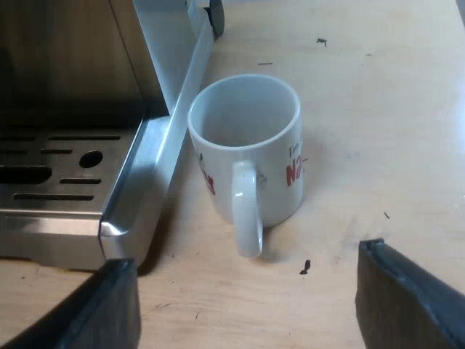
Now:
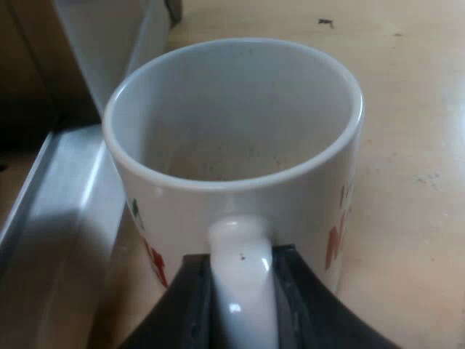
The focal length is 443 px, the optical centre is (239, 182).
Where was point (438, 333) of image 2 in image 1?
[333, 237]
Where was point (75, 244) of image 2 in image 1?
[154, 178]
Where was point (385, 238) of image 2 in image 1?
[320, 189]
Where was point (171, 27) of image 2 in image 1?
[215, 40]
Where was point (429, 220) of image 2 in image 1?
[347, 181]
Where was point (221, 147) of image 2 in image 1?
[229, 133]
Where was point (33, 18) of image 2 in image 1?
[137, 63]
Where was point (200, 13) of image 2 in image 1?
[236, 28]
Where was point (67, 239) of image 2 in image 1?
[151, 175]
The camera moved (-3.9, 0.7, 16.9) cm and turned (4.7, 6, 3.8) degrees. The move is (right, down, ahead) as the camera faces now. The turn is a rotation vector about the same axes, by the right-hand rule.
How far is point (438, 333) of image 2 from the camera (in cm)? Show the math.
In image 1: (333, 237)
Lens distortion: small
Corrected for the turn = (333, 237) rotated by (-4.7, -6, -3.8) degrees = (291, 268)
Disparity in x = 291 - 438 = -147 px
Pixels from centre = 291 - 239 = 52 px
Depth = (focal length × move right - pixels from centre × move ahead) / disparity = (443 × (-3.9) - 52 × 16.9) / (-147) = (-1727.7 - 878.8) / (-147) = -2606.5 / (-147) = 17.7 cm
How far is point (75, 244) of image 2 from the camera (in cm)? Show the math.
In image 1: (154, 178)
Lens distortion: small
Corrected for the turn = (154, 178) rotated by (-4.7, -6, -3.8) degrees = (106, 222)
Disparity in x = 106 - 75 = 31 px
Pixels from centre = 106 - 239 = -133 px
Depth = (focal length × move right - pixels from centre × move ahead) / disparity = (443 × (-3.9) - (-133) × 16.9) / 31 = (-1727.7 - (-2247.7)) / 31 = 520 / 31 = 16.8 cm
